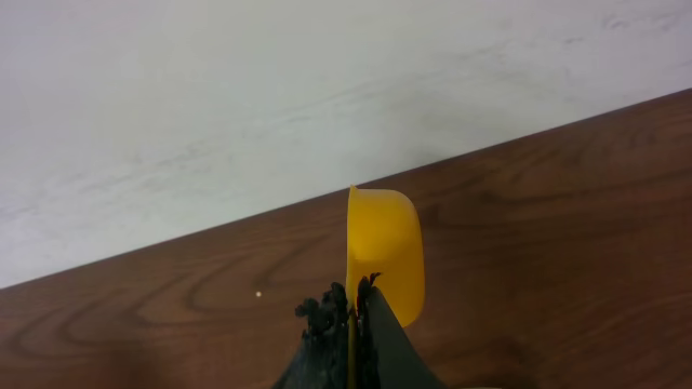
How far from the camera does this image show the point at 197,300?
46.1cm

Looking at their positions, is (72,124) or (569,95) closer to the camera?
(72,124)

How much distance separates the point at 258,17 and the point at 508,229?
1.144 feet

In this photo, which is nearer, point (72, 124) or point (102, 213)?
point (72, 124)

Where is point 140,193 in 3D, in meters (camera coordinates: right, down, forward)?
(-0.263, 0.002, 0.453)

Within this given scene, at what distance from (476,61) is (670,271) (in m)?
0.287

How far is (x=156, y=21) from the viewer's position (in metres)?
0.300

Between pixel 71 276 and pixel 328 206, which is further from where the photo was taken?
pixel 71 276

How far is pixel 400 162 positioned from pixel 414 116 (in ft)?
0.256

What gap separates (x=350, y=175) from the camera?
0.490 m

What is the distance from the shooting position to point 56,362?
0.465 metres

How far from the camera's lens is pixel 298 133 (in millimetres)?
418

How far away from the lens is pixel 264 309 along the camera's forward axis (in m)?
0.428

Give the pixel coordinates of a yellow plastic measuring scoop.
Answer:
(385, 254)

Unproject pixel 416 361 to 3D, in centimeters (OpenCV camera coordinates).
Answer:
(1.3, 3.0, 6.1)

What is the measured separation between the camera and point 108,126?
1.218ft

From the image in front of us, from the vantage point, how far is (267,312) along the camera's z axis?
1.394 ft

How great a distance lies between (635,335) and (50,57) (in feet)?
1.914
